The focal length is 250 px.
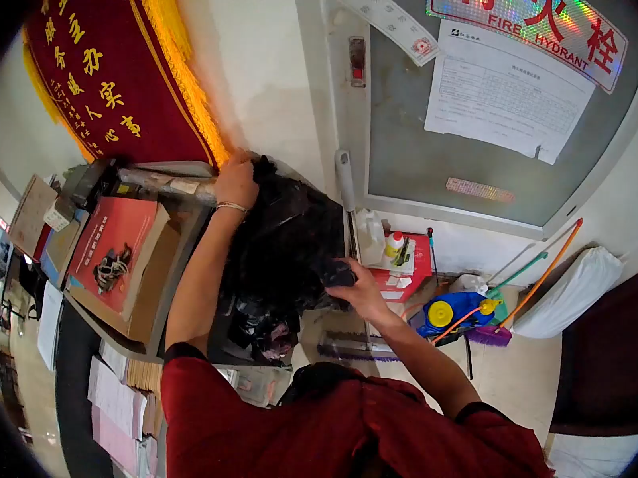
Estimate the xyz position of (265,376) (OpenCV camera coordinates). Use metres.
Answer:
(-0.274, 0.676, 1.053)

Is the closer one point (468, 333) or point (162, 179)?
point (162, 179)

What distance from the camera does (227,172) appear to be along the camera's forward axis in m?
0.374

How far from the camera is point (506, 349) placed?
107.9 centimetres

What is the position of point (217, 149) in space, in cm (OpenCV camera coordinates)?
(-17.6, -15.2, 37.8)

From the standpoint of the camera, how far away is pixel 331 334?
4.126 feet

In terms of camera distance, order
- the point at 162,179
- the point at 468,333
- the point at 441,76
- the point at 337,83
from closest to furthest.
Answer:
the point at 441,76 < the point at 337,83 < the point at 162,179 < the point at 468,333

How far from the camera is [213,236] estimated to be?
330 millimetres

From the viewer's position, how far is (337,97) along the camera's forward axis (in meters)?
0.368

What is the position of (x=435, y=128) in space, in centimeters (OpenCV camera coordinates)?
(20.4, -19.5, 36.6)

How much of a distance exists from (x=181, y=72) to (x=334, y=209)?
369 millimetres

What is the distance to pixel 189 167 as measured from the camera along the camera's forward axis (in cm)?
44.5

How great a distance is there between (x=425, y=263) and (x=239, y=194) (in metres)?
0.822

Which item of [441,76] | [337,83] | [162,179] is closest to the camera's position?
[441,76]

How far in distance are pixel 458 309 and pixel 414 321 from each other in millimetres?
388

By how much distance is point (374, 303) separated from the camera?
0.371 metres

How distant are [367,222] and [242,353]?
0.675m

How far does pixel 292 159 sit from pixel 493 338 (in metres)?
1.501

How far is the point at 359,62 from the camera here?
0.299m

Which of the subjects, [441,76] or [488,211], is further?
[488,211]

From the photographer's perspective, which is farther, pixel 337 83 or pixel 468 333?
pixel 468 333

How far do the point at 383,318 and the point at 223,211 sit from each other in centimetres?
29.8

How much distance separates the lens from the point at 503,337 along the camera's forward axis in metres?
1.080
